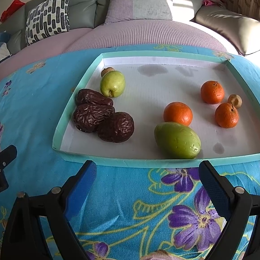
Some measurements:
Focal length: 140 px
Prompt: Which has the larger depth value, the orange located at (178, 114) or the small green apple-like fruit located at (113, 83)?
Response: the small green apple-like fruit

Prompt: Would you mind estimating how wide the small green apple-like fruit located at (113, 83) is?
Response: 3.7 cm

